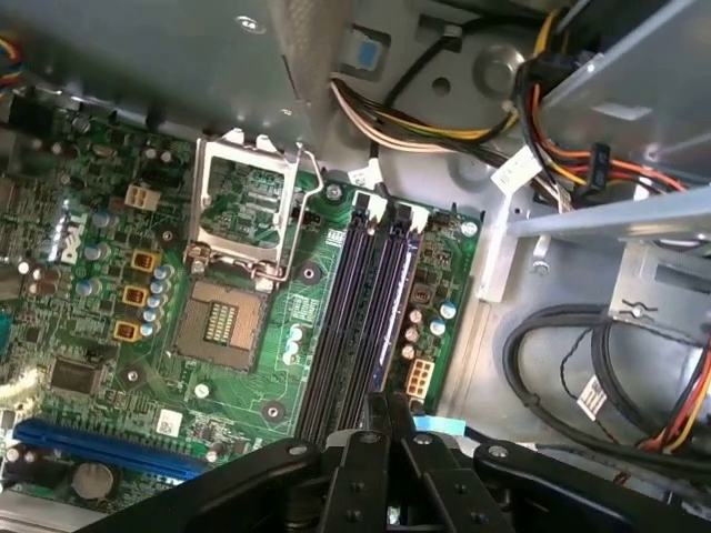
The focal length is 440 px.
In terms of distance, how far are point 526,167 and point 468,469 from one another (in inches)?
5.80

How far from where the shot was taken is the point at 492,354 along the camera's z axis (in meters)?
0.246

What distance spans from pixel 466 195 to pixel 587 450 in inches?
5.70

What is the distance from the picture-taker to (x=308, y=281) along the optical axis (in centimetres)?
22.7

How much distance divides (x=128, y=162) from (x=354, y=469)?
198 mm

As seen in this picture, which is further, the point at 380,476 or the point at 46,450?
the point at 46,450

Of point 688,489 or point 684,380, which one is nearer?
point 688,489

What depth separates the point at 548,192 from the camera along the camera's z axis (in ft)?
0.733

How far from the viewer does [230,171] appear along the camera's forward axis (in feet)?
0.733

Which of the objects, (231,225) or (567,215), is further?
(231,225)

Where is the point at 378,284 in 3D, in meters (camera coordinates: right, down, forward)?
(0.011, 0.007, 0.222)

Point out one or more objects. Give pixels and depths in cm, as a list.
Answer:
- ram [398, 299]: 20.9 cm
- CPU socket [221, 322]: 22.7 cm
- sheet-metal wall [500, 267]: 23.4 cm
- motherboard [221, 421]: 23.0 cm

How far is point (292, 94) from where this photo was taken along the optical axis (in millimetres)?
137

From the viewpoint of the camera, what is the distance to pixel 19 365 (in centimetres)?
22.6

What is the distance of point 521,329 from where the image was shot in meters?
0.238

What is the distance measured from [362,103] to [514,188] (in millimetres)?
84

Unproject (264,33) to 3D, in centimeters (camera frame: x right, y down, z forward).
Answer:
(-2.1, -5.4, 9.9)

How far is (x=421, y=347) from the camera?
0.749 ft
